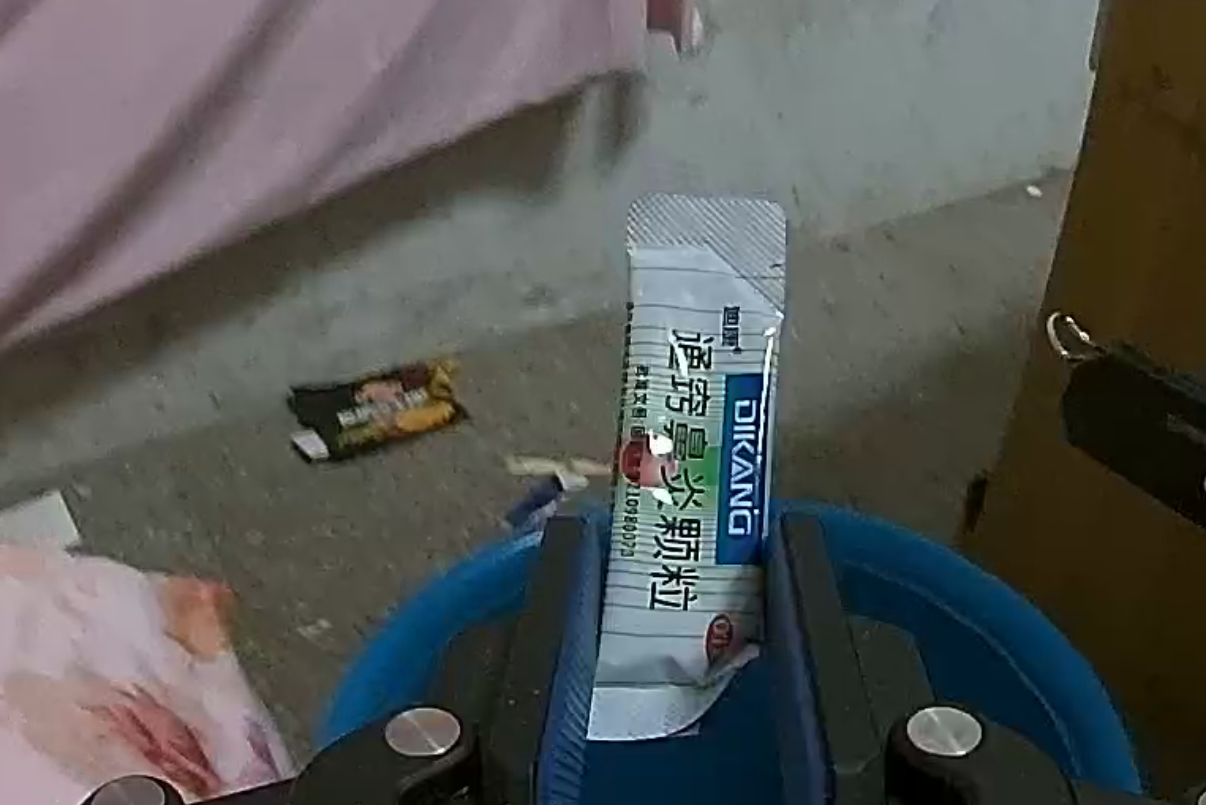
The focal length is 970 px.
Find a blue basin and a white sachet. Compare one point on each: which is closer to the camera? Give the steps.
Blue basin: pixel (1047, 706), depth ~ 30.7 cm
White sachet: pixel (691, 468), depth ~ 12.4 cm
Depths: 12.4 < 30.7
Answer: white sachet
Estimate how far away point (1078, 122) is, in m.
2.11
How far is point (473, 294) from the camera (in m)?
1.30
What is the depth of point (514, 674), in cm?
8.4
